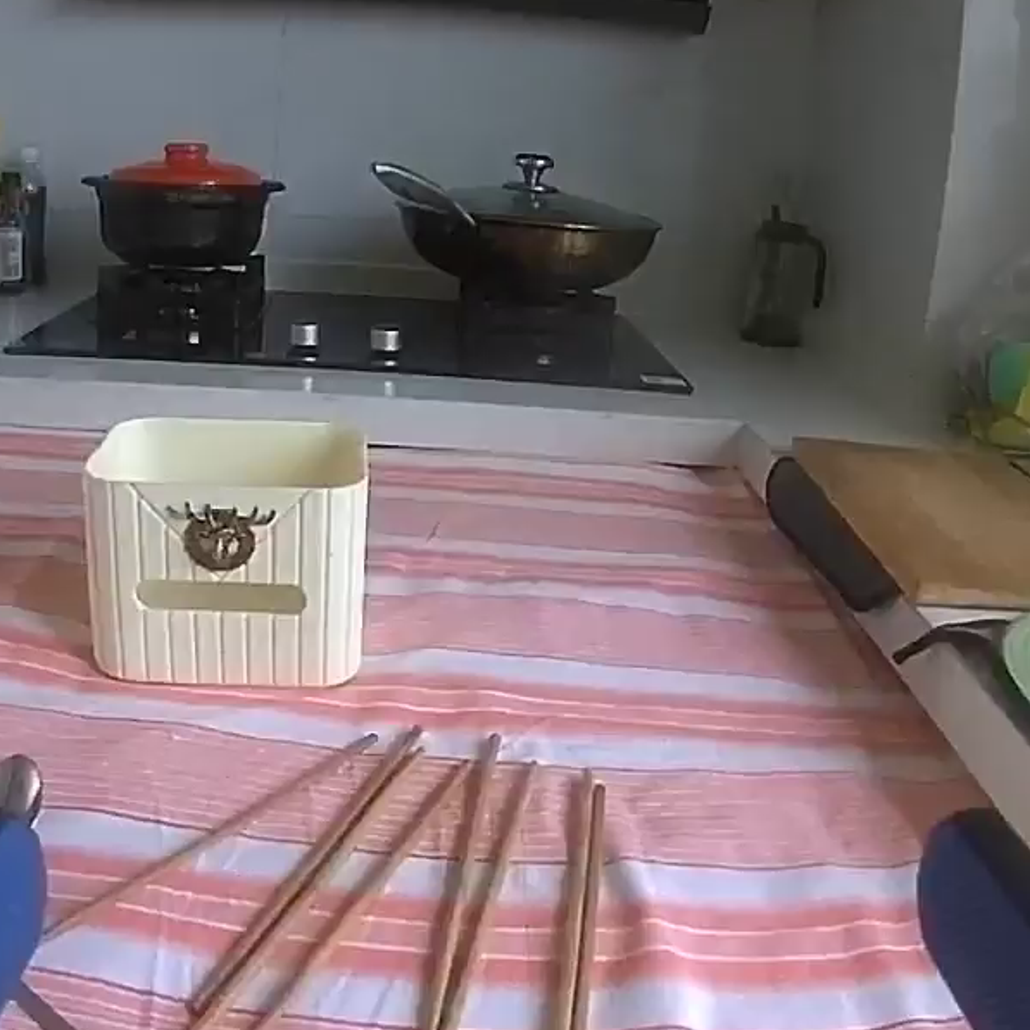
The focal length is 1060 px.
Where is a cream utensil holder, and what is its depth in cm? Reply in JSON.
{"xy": [221, 537], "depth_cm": 57.1}
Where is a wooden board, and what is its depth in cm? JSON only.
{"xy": [960, 528], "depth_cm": 73.3}
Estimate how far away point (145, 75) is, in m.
1.427
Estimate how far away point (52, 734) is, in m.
0.533
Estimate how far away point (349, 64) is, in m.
1.444
